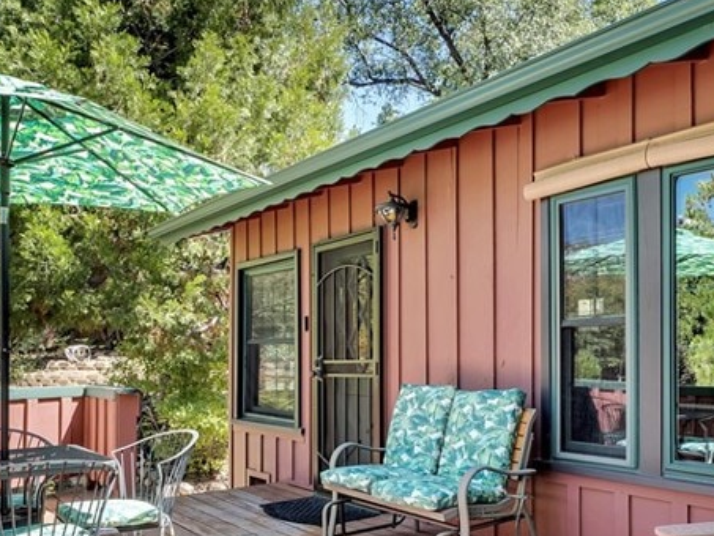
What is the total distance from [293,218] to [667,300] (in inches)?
149

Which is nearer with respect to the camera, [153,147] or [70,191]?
[153,147]

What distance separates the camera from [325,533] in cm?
433

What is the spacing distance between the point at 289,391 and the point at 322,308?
0.94 metres

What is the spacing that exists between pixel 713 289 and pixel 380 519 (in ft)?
9.27

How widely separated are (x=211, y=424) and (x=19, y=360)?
3330 mm

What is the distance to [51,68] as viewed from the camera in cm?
1154

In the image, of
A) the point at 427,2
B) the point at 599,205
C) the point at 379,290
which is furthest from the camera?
the point at 427,2

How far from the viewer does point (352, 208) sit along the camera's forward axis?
19.3 ft

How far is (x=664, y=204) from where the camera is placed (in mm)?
3520

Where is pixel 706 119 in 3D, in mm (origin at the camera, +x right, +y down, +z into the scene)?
(1618, -679, 3403)

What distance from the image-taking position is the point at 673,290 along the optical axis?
11.3 ft

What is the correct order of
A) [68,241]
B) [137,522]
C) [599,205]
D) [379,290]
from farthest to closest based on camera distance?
1. [68,241]
2. [379,290]
3. [599,205]
4. [137,522]

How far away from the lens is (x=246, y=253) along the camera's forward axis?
7410mm

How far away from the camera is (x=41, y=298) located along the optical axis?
11.1 m

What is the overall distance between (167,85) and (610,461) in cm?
1079

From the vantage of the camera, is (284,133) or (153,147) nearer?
(153,147)

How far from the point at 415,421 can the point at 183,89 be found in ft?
30.7

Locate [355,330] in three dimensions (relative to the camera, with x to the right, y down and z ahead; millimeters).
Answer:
(6, 493, 5763)

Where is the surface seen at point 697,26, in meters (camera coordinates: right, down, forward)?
(1.32, -0.92, 2.89)

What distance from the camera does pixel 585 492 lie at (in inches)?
149

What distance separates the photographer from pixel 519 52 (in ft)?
41.2

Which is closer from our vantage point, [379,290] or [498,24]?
[379,290]
